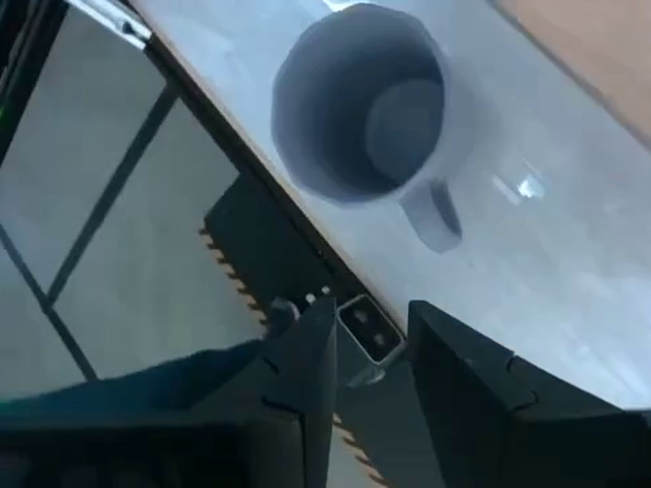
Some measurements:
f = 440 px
If you measured straight from pixel (193, 332) to pixel (111, 186) with a ruler, what would you get in metres? Format: JSON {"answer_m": 0.62}
For my depth test, please say which of pixel (543, 396) and pixel (80, 283) is the farther object. Format: JSON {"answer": "pixel (80, 283)"}
Which has the larger distance to the camera, pixel (267, 136) or pixel (193, 332)? Format: JSON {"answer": "pixel (193, 332)"}
Give the range difference of pixel (79, 244) relative to pixel (388, 389). (in metres) Format: JSON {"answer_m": 1.49}
Estimate the distance between the camera and pixel (111, 186). (in metres) Format: JSON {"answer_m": 1.63}
